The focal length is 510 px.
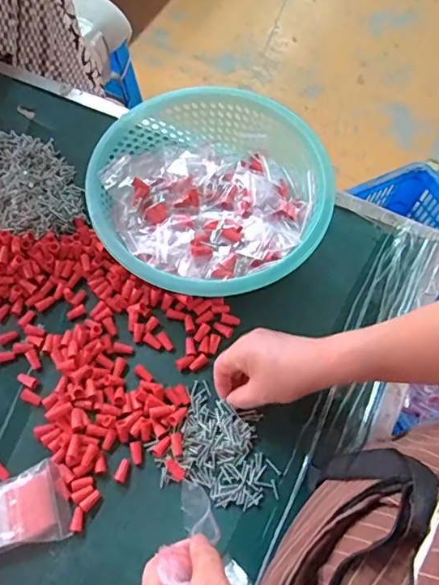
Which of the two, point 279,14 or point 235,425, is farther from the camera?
point 279,14

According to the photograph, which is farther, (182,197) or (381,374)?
(182,197)

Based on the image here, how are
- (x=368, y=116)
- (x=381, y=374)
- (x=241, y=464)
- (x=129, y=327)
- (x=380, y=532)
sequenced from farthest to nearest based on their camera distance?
(x=368, y=116) → (x=129, y=327) → (x=241, y=464) → (x=381, y=374) → (x=380, y=532)

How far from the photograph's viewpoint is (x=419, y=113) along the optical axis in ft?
5.94

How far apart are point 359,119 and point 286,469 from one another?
1515 mm

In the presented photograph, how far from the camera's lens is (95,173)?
0.57m

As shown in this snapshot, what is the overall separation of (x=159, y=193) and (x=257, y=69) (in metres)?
1.42

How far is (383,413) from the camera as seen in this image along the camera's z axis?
22.91 inches

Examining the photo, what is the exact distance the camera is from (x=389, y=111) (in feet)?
5.91

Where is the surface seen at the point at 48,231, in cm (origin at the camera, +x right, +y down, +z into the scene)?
(-21.2, -7.6, 61.9)

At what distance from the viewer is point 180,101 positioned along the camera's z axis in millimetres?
638

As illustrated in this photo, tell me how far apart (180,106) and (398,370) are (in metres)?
0.42

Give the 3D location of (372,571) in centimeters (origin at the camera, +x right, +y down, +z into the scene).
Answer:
(8.9, 16.2, 30.2)

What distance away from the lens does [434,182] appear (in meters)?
1.26

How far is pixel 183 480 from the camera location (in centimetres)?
52.8

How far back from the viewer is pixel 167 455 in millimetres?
535

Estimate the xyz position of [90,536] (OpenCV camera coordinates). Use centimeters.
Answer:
(-12.9, 24.3, 50.7)

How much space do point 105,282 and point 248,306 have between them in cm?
17.7

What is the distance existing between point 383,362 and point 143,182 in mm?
338

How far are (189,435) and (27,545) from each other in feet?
0.62

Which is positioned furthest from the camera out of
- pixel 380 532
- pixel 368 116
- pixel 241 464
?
pixel 368 116

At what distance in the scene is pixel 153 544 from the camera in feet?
1.67

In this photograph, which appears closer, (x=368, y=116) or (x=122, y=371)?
(x=122, y=371)
